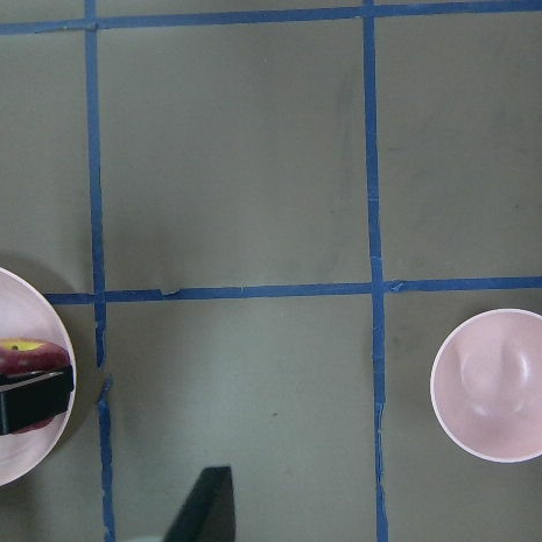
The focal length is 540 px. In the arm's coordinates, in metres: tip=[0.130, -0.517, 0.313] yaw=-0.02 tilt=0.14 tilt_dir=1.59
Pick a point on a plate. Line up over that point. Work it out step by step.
Plate: pixel (14, 309)
Spot straight below the gripper: (373, 360)
Error right in the image ≈ -0.310 m
Error up in the image ≈ 0.050 m
Image right, in the arm's axes = (cos(yaw), sin(yaw)) = (cos(-0.02), sin(-0.02)) = (1.000, -0.020)
Image up, in the arm's axes = (-sin(yaw), cos(yaw)) = (0.020, 1.000)
Move = error right * image right + error up * image up = -0.310 * (1.000, -0.020) + 0.050 * (0.020, 1.000) = (-0.309, 0.056) m
New position = tip + move = (0.130, -0.517) + (-0.309, 0.056) = (-0.179, -0.461) m
Length of the move = sqrt((-0.309)^2 + 0.056^2) = 0.314 m
Lined up before the move (within 0.02 m)? 0.314 >= 0.02, so no
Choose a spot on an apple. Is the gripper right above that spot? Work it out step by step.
Apple: pixel (8, 356)
Spot straight below the gripper: (373, 360)
Error right in the image ≈ -0.276 m
Error up in the image ≈ 0.014 m
Image right, in the arm's axes = (cos(yaw), sin(yaw)) = (cos(-0.02), sin(-0.02)) = (1.000, -0.020)
Image up, in the arm's axes = (-sin(yaw), cos(yaw)) = (0.020, 1.000)
Move = error right * image right + error up * image up = -0.276 * (1.000, -0.020) + 0.014 * (0.020, 1.000) = (-0.276, 0.020) m
New position = tip + move = (0.130, -0.517) + (-0.276, 0.020) = (-0.146, -0.497) m
Length of the move = sqrt((-0.276)^2 + 0.020^2) = 0.277 m
Lined up (within 0.02 m)? 0.277 >= 0.02, so no
